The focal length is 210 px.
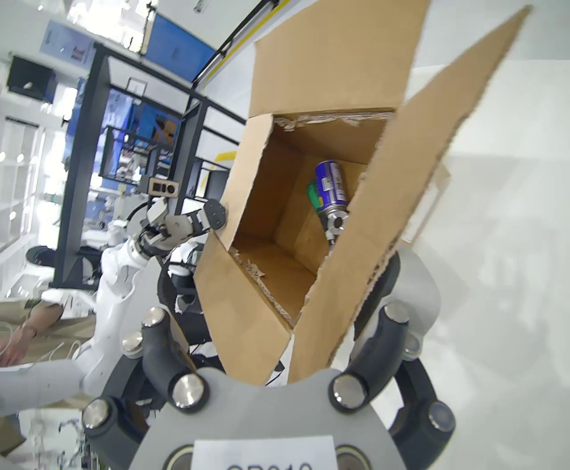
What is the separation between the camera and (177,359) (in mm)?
68

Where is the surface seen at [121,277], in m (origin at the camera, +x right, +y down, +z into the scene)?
(-0.298, 0.079, 0.413)

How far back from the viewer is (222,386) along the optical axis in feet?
0.200

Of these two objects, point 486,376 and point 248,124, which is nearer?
point 486,376

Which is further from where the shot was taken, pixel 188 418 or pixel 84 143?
pixel 84 143

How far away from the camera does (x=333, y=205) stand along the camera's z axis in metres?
0.360

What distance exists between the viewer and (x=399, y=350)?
0.065m

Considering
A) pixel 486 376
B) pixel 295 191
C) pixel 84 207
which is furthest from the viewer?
pixel 84 207

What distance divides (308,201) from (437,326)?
30.4 centimetres

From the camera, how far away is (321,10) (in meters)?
0.222

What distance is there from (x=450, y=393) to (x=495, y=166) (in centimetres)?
27.1

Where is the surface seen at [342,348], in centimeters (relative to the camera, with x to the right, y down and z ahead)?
(11.1, 18.6, 35.3)

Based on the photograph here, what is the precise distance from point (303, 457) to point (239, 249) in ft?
1.241

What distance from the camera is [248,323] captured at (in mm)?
291

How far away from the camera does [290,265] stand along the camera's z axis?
1.381 ft

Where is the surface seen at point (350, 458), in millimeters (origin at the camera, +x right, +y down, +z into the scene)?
(17, 50, 46)

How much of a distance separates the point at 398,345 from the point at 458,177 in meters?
0.298

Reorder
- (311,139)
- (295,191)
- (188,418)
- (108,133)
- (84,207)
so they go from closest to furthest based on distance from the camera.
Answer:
(188,418) < (311,139) < (295,191) < (84,207) < (108,133)

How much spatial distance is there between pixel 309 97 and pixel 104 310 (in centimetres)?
55.7

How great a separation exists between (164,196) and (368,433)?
445 mm

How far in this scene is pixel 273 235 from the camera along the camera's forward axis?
53.6cm

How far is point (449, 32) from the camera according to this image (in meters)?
0.805

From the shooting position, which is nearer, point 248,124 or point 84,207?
point 248,124
